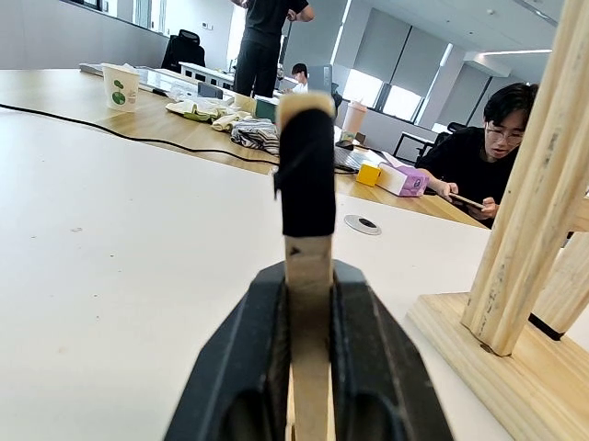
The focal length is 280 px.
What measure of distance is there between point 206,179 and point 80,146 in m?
0.17

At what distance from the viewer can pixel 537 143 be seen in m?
0.16

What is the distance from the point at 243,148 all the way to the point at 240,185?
31.8 cm

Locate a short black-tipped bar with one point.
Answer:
[306,175]

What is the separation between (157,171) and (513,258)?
41.0 centimetres

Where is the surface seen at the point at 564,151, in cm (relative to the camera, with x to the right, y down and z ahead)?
(14.4, -5.1, 15.4)

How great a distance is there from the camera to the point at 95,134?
435 millimetres

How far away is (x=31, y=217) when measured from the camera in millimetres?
230

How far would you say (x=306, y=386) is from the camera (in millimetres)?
88

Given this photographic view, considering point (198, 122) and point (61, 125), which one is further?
point (198, 122)

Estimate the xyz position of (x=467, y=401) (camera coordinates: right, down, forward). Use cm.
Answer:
(11.5, 11.1, 19.6)

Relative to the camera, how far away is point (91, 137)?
16.69 inches

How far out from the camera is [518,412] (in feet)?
0.58

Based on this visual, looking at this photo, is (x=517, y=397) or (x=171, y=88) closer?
(x=517, y=397)

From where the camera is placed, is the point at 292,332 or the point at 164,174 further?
the point at 164,174

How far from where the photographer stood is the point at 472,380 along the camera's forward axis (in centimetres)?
20.3

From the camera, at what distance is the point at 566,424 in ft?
0.55

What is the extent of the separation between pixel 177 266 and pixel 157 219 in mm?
81
